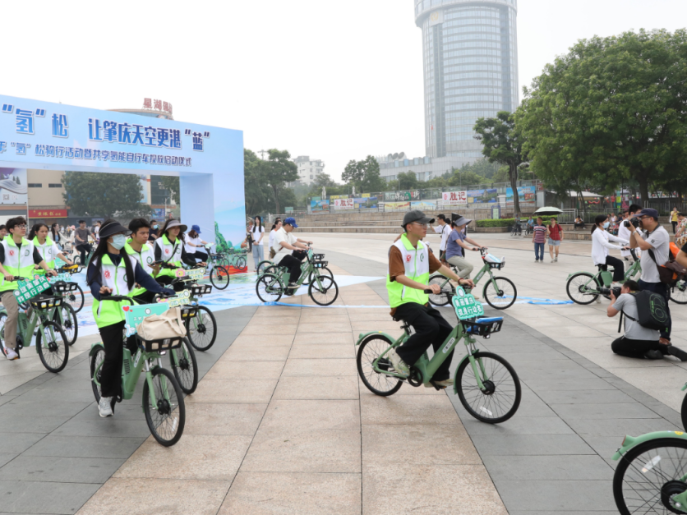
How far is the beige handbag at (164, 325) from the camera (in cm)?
399.6
